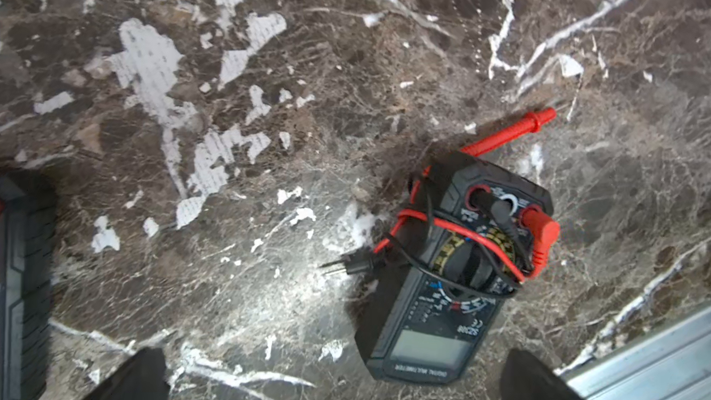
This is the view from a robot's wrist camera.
What move in the gripper's own frame would carry the fingertips to the red probe near (512, 130)? Round it. Right: 10 cm; up: 1 cm; forward: 13 cm.
Check the distance from my fingertips to the dark multimeter near (451, 279). Round it. Around 10 cm.
